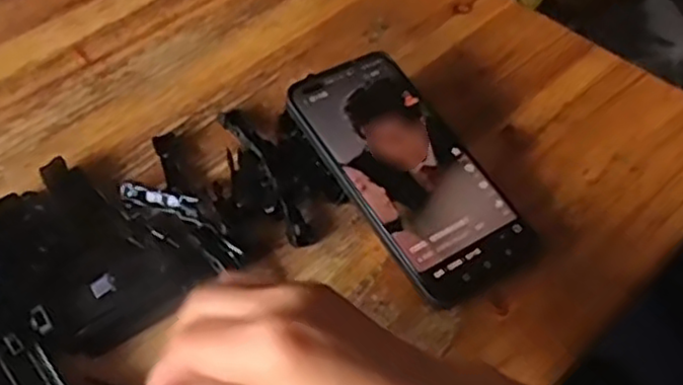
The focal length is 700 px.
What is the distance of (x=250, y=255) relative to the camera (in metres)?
0.393

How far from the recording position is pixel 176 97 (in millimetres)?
486

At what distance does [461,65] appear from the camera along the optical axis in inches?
19.97

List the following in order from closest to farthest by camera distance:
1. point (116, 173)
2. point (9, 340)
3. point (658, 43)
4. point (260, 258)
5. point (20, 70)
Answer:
point (9, 340) → point (260, 258) → point (116, 173) → point (20, 70) → point (658, 43)

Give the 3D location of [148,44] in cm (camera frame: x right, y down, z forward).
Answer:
(-14.3, -11.0, 52.1)

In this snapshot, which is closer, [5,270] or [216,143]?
[5,270]

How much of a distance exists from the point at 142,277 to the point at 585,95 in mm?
316

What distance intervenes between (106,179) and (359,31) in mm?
219

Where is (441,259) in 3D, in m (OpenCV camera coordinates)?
(0.054, 0.037, 0.380)

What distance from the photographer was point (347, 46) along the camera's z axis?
20.56 inches

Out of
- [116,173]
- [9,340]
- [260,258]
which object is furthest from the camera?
[116,173]

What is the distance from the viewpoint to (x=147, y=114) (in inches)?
18.70

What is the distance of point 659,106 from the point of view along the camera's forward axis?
0.478 meters

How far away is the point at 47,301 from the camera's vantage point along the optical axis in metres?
0.359

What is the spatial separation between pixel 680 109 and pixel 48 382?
421 millimetres

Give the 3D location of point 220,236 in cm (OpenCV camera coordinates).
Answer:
(-6.7, 2.4, 39.0)

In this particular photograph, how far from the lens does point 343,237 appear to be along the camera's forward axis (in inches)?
16.17

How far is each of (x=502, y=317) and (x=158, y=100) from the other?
272mm

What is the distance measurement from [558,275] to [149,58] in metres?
0.321

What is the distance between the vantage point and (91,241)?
15.39 inches

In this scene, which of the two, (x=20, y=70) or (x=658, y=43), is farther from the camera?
(x=658, y=43)

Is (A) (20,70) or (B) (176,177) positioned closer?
(B) (176,177)

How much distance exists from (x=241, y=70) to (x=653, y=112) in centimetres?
28.6
